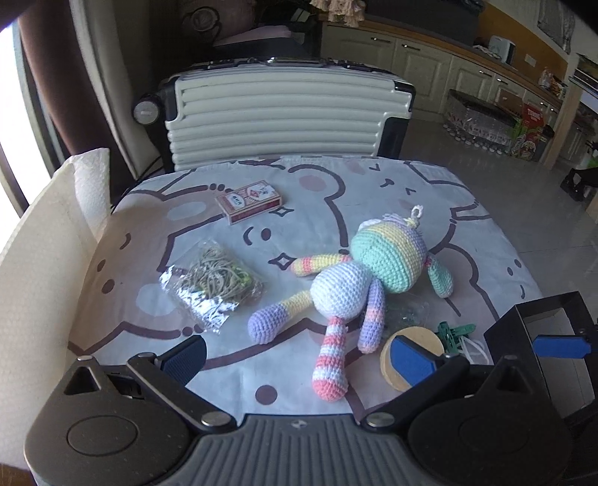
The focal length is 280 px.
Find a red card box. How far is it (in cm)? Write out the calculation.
Position in the image: (249, 200)
Edges: (222, 210), (276, 191)
Size in the image = √((276 − 222)² + (210 − 191)²) = 57 px
True size ≈ 8.7 cm
Depth = focal length × true size / size in the image = 280 × 8.7 / 57 = 42.7 cm
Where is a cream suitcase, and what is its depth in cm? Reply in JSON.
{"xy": [277, 112], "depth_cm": 43.7}
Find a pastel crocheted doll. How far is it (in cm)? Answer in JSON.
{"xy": [348, 284], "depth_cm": 26.7}
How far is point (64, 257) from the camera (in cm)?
27.6
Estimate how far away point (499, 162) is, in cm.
108.7
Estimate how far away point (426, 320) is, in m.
0.304
